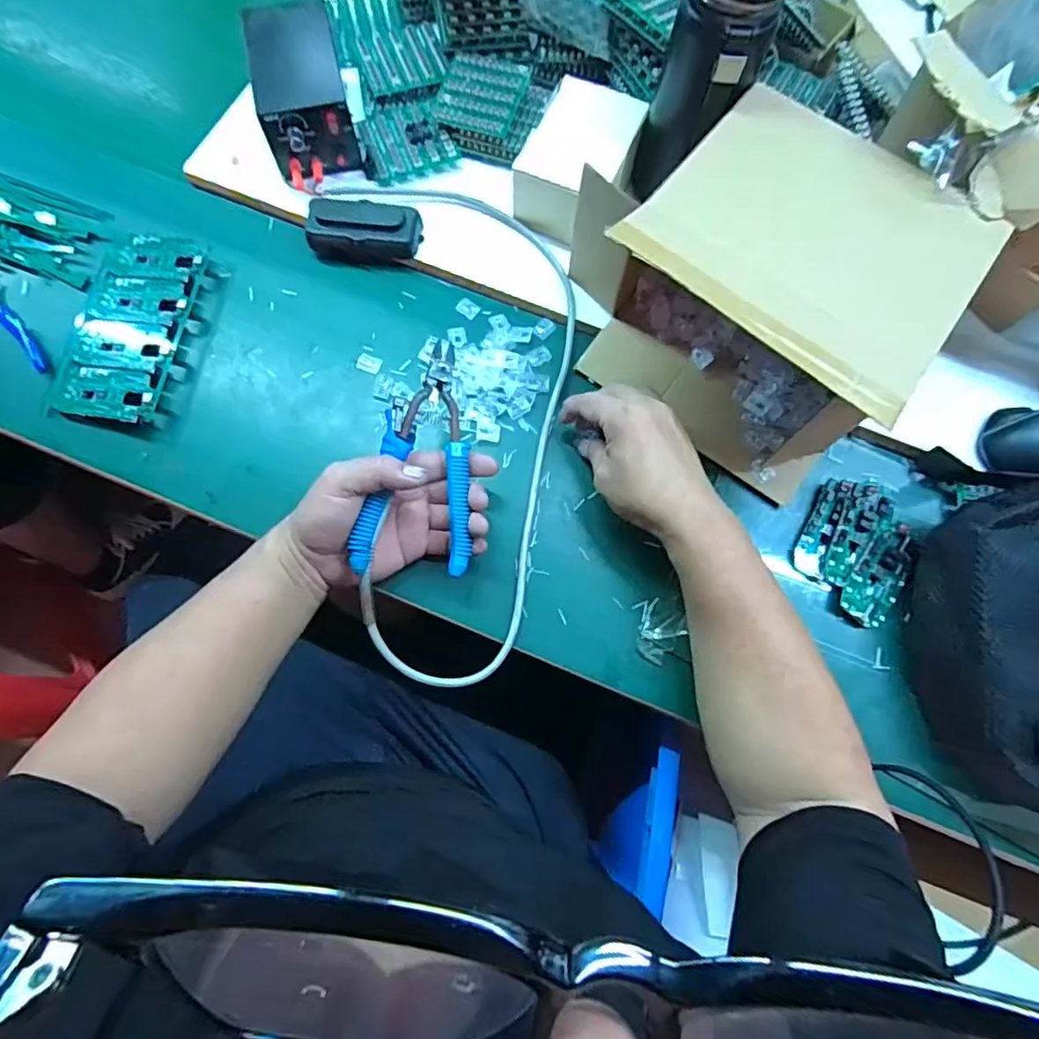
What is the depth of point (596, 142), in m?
0.506
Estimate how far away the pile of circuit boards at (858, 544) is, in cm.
47.5
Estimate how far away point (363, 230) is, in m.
0.531
